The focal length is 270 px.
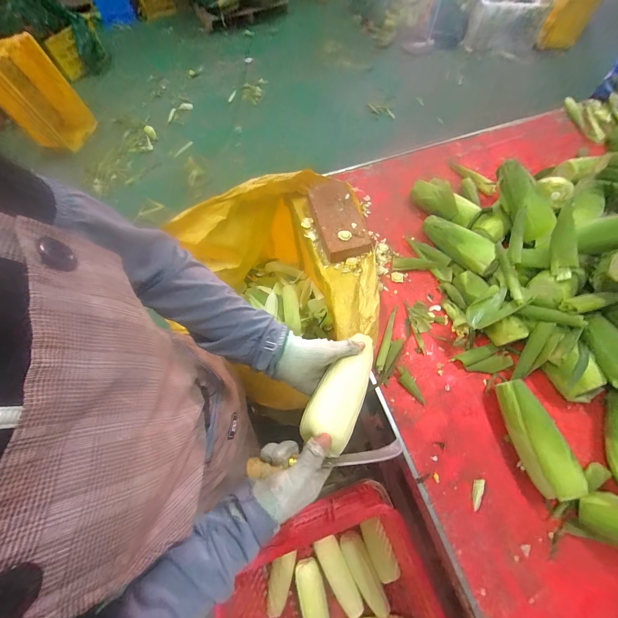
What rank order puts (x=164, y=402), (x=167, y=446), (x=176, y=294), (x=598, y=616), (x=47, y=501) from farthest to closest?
(x=598, y=616), (x=176, y=294), (x=164, y=402), (x=167, y=446), (x=47, y=501)

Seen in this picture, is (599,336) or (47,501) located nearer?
(47,501)

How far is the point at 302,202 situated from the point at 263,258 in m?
0.35

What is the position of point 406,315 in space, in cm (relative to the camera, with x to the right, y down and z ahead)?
(23.1, 1.6, 63.0)

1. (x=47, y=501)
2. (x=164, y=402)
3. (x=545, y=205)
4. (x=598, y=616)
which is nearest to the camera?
(x=47, y=501)

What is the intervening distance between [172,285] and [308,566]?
0.85 meters

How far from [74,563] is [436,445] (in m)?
0.54

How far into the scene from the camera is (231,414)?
42.6cm

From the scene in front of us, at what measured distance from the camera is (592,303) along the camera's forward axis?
493 mm

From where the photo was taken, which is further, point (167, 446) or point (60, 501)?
point (167, 446)

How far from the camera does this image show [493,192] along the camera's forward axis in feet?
2.51

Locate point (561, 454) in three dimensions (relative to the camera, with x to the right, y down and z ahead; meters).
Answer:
(0.423, 0.243, 0.445)

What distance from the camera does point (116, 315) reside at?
0.621ft

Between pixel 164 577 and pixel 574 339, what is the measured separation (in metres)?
0.71

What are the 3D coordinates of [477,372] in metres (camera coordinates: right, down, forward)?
(0.355, 0.135, 0.561)

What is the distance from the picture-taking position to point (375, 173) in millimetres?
836

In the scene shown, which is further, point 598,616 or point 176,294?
point 598,616

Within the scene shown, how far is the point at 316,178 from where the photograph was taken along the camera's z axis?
2.522 ft

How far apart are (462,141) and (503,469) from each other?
93.0 cm

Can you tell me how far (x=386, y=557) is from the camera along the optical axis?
71.0cm

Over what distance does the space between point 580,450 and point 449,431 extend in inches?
9.16

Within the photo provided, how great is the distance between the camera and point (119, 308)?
7.64 inches

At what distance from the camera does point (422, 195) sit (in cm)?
72.9
